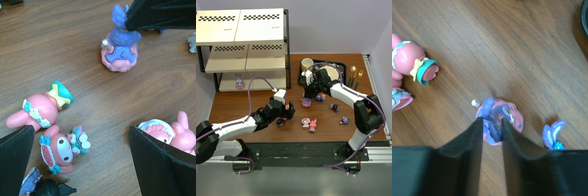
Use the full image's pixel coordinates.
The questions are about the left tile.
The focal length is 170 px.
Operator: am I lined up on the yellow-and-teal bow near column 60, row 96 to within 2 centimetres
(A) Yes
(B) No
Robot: B
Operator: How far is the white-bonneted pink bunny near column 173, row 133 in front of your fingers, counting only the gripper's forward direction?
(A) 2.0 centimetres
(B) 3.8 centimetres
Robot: B
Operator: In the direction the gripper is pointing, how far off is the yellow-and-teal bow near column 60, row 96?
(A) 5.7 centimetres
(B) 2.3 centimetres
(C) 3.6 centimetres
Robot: A
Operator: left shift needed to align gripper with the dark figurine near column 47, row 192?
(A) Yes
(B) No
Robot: A
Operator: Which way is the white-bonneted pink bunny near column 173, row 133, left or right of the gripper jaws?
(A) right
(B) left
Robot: A
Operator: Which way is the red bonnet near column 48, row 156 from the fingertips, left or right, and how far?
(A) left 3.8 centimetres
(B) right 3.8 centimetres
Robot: A
